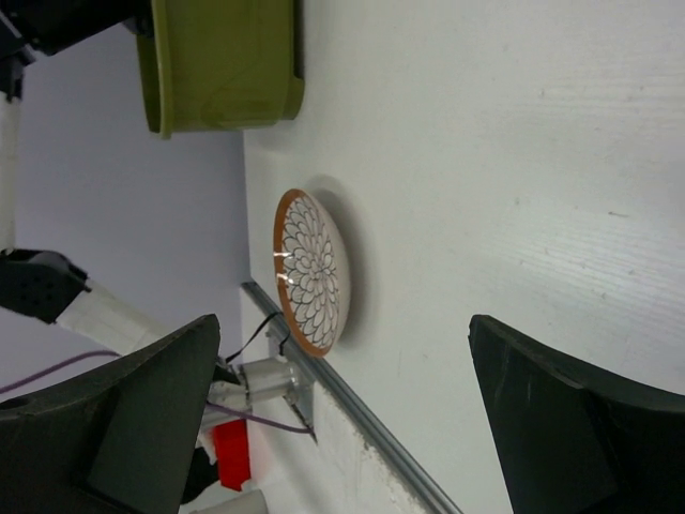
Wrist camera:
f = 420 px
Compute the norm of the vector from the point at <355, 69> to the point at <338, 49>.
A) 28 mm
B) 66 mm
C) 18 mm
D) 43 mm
D
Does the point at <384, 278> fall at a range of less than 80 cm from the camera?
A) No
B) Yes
B
